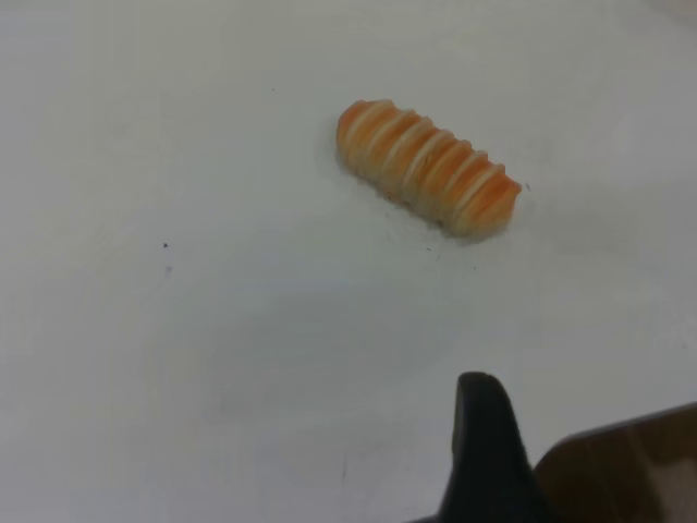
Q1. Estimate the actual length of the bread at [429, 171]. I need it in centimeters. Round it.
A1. I'd put the bread at [429, 171] at 15 cm.

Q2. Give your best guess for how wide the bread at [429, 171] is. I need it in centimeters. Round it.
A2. Maybe 6 cm.

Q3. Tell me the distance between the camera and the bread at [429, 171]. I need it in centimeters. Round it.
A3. Its depth is about 47 cm.

